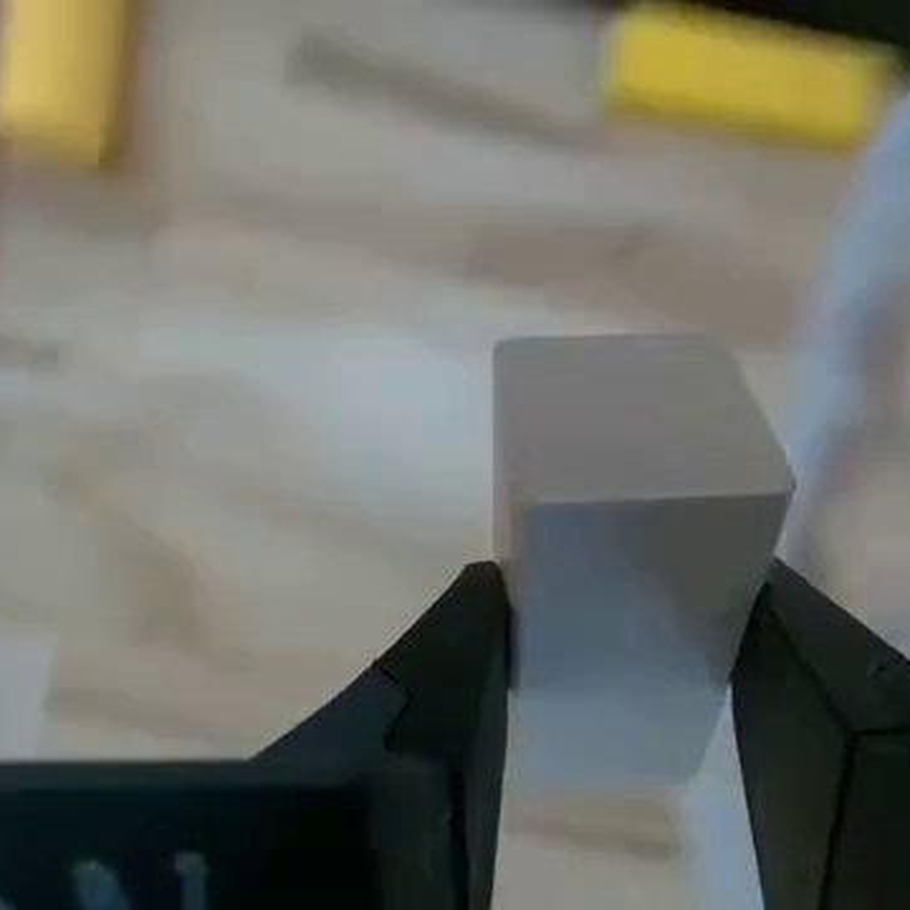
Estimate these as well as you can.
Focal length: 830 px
From the yellow block seen at (x=731, y=72) to the pale wooden block seen at (x=645, y=481) it is 8 inches.
To fit around the pale wooden block seen at (x=645, y=481), the fingers should spread 1 inch.
Between the pale wooden block seen at (x=645, y=481) and the yellow block seen at (x=731, y=72), the one closer to the camera is the pale wooden block.
